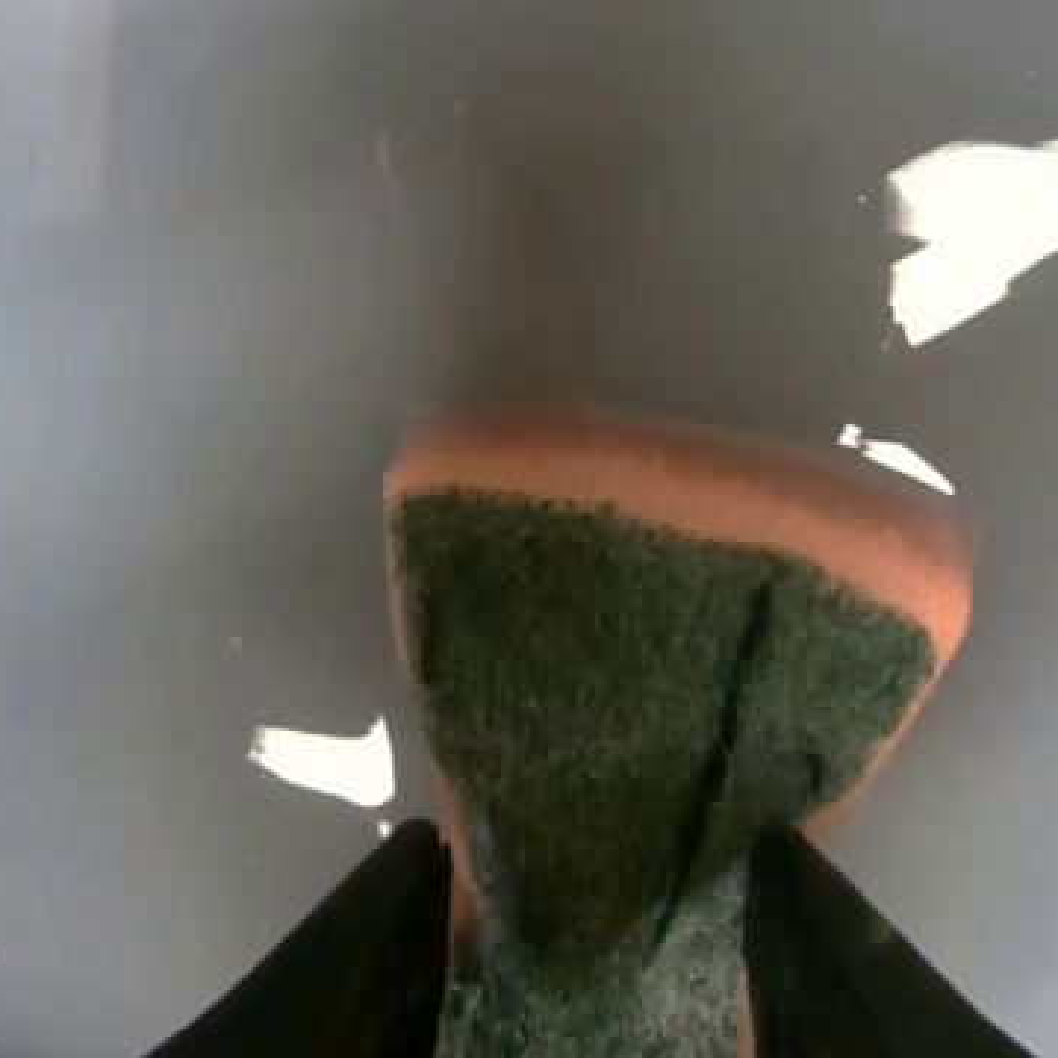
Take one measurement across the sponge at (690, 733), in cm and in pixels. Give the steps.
Actual size ≈ 4.1 cm
Edge pixels: (425, 733), (900, 733)
Size in the image = 900 - 425 = 475 px
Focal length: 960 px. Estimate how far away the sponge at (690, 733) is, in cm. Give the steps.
Depth = focal length × actual size / size in the image = 960 × 4.1 / 475 = 8.3 cm
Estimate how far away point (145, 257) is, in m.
0.098
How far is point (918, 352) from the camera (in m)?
0.094
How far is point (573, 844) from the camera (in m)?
0.083
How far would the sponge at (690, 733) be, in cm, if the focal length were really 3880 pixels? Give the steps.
Depth = focal length × actual size / size in the image = 3880 × 4.1 / 475 = 33.5 cm
